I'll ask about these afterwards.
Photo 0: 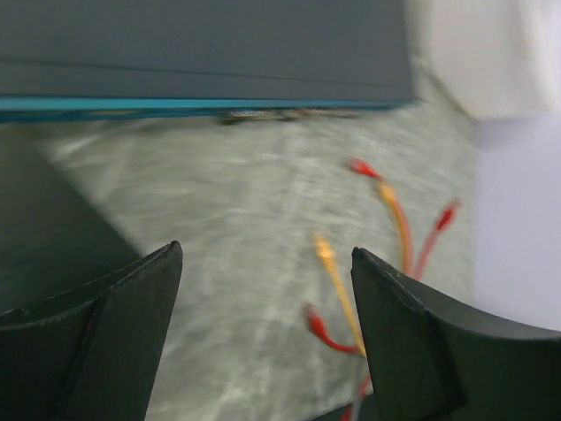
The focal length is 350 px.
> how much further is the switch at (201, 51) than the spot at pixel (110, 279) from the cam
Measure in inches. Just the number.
4.3
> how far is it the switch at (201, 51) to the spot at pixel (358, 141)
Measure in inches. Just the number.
9.9
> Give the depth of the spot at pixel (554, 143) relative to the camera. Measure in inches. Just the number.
26.8
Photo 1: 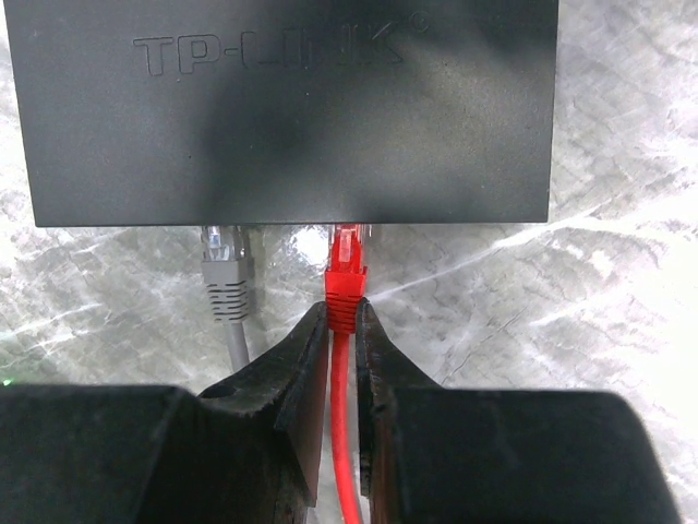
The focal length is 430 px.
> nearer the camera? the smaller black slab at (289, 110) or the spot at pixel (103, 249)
smaller black slab at (289, 110)
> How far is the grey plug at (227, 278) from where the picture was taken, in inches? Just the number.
5.8
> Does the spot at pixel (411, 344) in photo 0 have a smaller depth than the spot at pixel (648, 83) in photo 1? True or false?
true
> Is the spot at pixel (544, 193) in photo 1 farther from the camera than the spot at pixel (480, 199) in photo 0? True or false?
false
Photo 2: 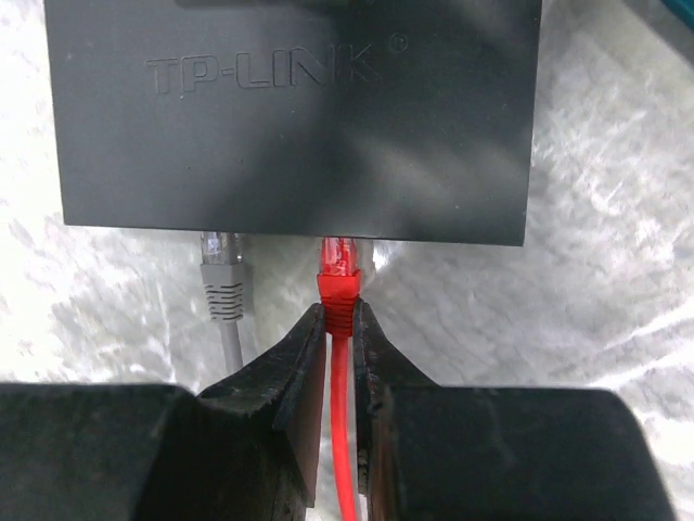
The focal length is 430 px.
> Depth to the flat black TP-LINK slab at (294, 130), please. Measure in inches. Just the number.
4.9
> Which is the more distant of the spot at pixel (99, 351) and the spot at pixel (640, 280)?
spot at pixel (99, 351)
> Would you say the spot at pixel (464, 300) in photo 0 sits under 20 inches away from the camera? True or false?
false
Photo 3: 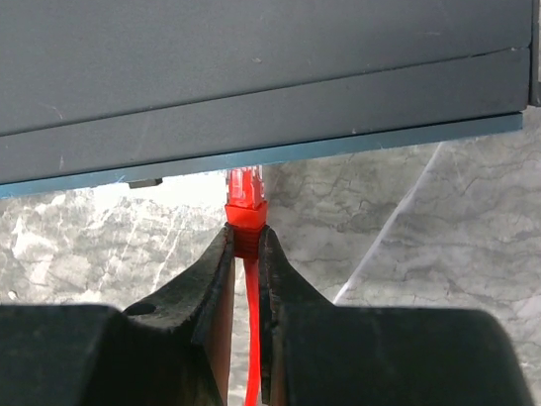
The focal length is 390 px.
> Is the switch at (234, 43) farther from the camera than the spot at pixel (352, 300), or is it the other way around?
spot at pixel (352, 300)
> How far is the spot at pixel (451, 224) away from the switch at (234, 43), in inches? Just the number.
4.3
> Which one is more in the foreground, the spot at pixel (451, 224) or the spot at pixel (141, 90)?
spot at pixel (141, 90)
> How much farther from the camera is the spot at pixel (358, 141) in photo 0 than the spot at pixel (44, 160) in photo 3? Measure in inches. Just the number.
11.7
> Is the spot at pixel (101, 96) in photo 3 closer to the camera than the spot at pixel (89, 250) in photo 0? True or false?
true
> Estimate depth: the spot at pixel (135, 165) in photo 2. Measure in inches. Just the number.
5.5
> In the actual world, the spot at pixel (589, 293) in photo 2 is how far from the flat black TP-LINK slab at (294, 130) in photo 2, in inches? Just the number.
4.1
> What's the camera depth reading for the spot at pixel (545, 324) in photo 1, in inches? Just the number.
5.8
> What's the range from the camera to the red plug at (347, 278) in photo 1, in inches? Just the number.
5.6
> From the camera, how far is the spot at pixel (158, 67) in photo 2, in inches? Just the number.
5.2
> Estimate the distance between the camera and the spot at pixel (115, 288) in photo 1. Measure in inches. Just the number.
6.5
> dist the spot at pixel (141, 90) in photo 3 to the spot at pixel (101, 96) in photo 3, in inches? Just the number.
0.5
